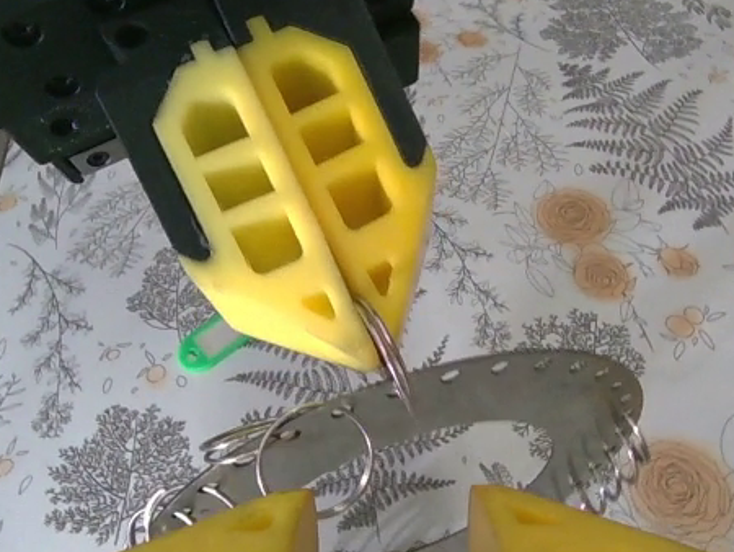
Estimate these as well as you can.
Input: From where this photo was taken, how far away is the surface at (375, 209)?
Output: 0.126 m.
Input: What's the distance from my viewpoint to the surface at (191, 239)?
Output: 0.114 m.
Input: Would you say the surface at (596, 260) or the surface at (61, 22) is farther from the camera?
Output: The surface at (596, 260).
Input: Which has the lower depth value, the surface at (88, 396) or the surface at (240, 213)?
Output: The surface at (240, 213).
